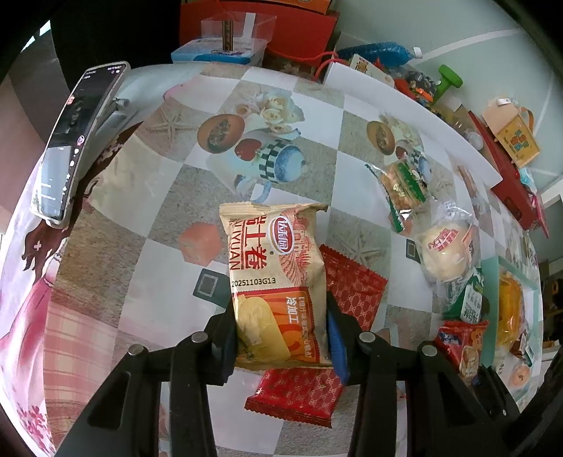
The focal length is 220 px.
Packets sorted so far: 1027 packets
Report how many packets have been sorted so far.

So far, 1027 packets have been sorted.

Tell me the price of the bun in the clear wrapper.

Can't tell from the photo

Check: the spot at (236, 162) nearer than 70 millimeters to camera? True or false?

false

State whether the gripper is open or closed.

Open, fingers spread apart

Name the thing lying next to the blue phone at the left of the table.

The phone at the left isn't blue; it is black and silver.

